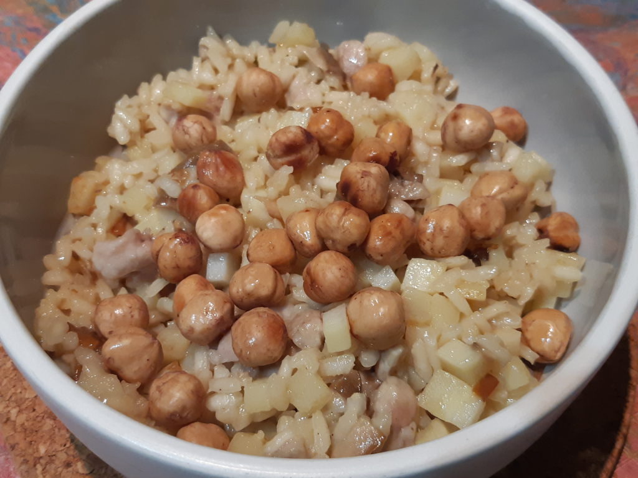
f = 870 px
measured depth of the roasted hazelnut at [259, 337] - 19.3 centimetres
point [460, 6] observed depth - 24.6 centimetres
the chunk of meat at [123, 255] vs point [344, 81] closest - the chunk of meat at [123, 255]
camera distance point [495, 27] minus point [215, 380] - 4.3 centimetres
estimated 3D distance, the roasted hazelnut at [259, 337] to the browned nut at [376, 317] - 2.6 centimetres
